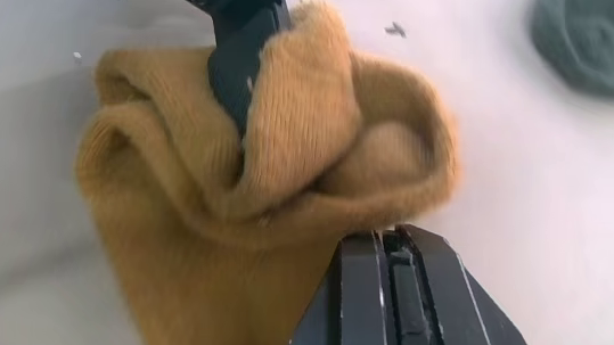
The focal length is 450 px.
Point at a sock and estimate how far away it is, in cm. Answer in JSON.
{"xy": [256, 206], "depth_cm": 9.2}
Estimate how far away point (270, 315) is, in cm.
9.4
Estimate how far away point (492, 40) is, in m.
0.205
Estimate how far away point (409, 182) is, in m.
0.095
